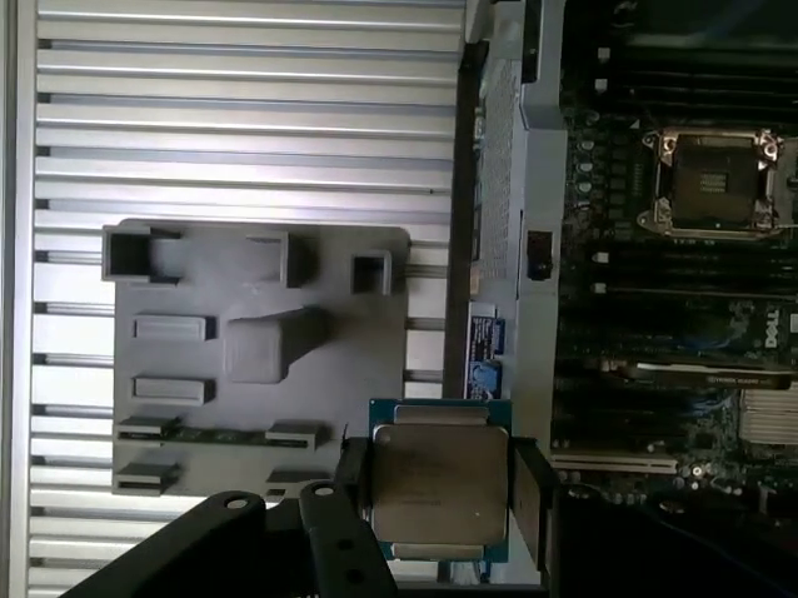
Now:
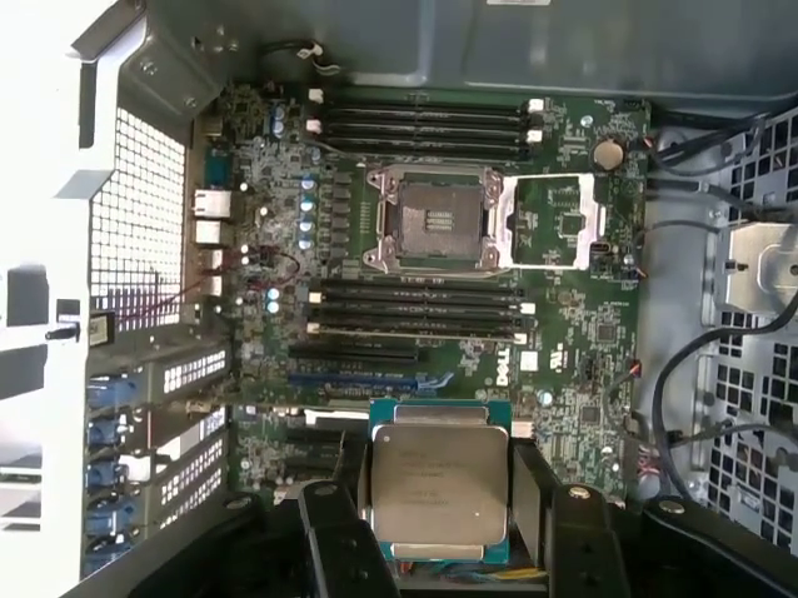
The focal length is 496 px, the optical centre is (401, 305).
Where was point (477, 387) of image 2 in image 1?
[745, 349]
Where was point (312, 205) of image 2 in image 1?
[591, 166]
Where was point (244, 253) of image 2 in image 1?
hidden
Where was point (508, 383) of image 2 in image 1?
[777, 345]
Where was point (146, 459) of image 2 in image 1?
hidden
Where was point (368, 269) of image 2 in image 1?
[641, 231]
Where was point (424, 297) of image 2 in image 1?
[695, 259]
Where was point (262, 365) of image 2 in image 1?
hidden
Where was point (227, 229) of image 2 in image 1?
hidden
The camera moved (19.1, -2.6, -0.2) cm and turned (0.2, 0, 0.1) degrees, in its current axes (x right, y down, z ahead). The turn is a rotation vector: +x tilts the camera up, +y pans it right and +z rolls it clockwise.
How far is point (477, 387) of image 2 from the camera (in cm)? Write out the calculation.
Match in image 1: (745, 349)
Lens distortion: small
Corrected for the turn = (745, 349) rotated by (-0.2, 0, -0.1) degrees = (745, 350)
Disparity in x = 745 - 477 = 268 px
Pixels from centre = 745 - 401 = 344 px
Depth = (focal length * move right - pixels from centre * move ahead) / disparity = (496 * 19.1 - 344 * (-0.2)) / 268 = (9473.6 - (-68.8)) / 268 = 9542.4 / 268 = 35.6 cm
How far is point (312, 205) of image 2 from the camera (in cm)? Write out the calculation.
Match in image 1: (591, 166)
Lens distortion: small
Corrected for the turn = (591, 166) rotated by (-0.2, 0, -0.1) degrees = (591, 168)
Disparity in x = 591 - 312 = 279 px
Pixels from centre = 591 - 401 = 190 px
Depth = (focal length * move right - pixels from centre * move ahead) / disparity = (496 * 19.1 - 190 * (-0.2)) / 279 = (9473.6 - (-38)) / 279 = 9511.6 / 279 = 34.1 cm
